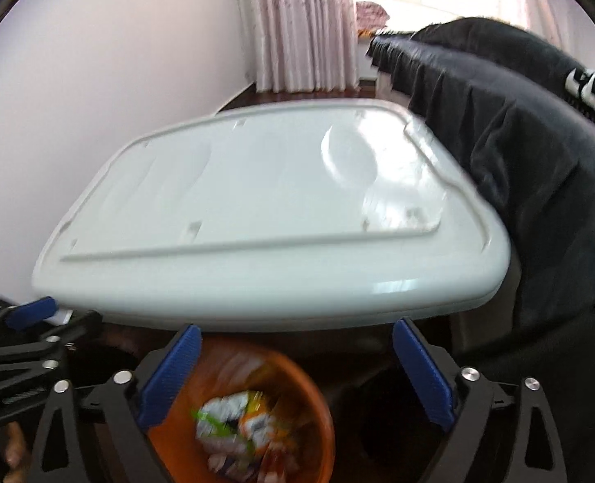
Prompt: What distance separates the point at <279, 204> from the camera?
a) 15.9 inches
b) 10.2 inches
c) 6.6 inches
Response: b)

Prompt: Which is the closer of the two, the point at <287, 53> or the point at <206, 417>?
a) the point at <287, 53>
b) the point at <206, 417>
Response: b)

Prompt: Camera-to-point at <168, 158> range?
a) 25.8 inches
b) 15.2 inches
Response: b)

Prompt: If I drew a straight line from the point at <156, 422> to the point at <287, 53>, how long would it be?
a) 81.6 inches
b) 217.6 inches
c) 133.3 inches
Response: a)

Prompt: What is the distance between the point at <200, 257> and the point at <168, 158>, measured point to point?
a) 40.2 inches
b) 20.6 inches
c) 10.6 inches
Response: c)

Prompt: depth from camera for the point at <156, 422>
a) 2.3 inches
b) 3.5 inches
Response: a)

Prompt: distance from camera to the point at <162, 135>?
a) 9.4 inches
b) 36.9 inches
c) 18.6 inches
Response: c)

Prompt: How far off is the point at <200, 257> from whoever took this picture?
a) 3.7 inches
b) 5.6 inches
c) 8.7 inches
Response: c)

